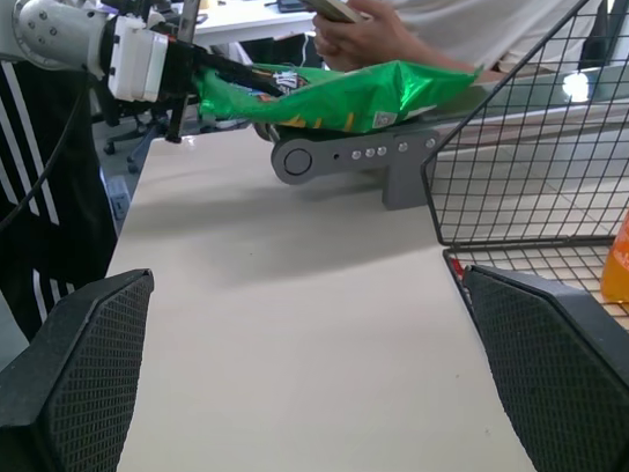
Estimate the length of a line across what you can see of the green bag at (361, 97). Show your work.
True size ≈ 19.0 cm
Edges: (202, 101), (455, 95)
Size in the image = √((455 - 202)² + (101 - 95)²) = 253 px
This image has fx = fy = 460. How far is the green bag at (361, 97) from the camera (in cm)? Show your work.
Distance from the camera = focal length · true size / size in the image = 460 · 19.0 / 253 = 34.5 cm
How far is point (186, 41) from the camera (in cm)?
35.5
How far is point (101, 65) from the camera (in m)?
0.347
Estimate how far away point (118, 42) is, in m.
0.323
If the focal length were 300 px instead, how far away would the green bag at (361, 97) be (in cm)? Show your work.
Distance from the camera = focal length · true size / size in the image = 300 · 19.0 / 253 = 22.5 cm
